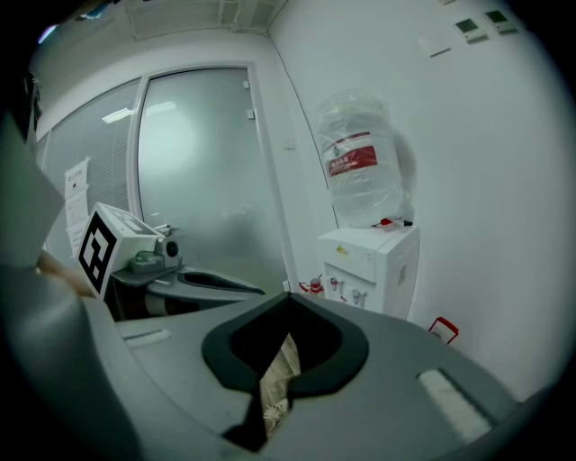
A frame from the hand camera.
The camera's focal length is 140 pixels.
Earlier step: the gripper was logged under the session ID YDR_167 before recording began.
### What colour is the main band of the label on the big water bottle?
Red

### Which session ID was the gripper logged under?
YDR_167

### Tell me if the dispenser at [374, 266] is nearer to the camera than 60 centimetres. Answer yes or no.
Yes

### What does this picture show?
A wide-angle view past a grey gripper into a white-walled room, with a water dispenser topped by a large bottle, a frosted glass door, and another device carrying a black-and-white marker cube.

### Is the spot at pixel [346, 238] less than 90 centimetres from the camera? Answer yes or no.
Yes

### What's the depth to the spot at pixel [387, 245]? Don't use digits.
Thirty-one centimetres

